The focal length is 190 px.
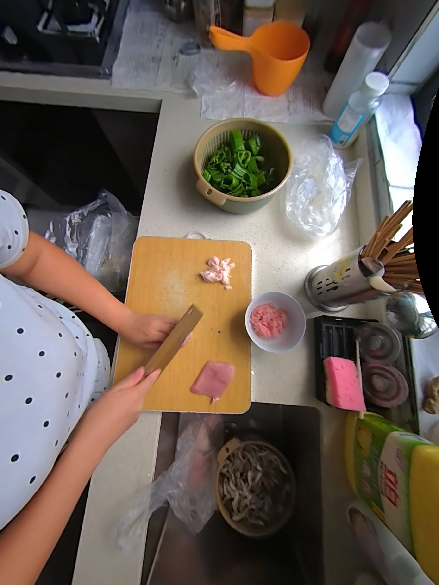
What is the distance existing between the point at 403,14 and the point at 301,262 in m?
0.642

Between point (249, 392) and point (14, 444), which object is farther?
point (249, 392)

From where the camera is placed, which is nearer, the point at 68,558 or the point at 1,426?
the point at 1,426

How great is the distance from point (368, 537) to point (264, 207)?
70.2cm

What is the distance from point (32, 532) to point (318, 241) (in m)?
0.683

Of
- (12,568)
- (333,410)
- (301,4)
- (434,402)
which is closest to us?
(12,568)

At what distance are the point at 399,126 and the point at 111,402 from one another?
88.9cm

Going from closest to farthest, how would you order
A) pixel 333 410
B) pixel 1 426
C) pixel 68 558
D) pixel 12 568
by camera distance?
pixel 1 426
pixel 12 568
pixel 333 410
pixel 68 558

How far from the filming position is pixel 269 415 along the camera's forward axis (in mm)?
726

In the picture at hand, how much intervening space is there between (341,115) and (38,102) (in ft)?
3.296

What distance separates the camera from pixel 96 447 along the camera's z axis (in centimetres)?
26.3

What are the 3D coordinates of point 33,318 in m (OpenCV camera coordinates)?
(-0.188, 0.026, 0.190)

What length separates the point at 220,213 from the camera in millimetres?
510

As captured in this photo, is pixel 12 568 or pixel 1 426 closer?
pixel 1 426

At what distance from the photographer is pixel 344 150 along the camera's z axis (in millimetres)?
566

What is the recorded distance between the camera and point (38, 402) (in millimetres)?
186

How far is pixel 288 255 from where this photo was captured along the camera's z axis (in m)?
0.488

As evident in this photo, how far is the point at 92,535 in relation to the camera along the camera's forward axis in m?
0.361

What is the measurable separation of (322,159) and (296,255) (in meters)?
0.262

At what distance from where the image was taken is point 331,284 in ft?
1.250

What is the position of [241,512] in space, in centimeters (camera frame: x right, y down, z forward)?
(5.8, 57.8, 49.2)

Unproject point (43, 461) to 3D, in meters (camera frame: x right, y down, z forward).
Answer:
(-0.173, 0.167, 0.185)

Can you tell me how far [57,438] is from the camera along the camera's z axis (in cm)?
20.1
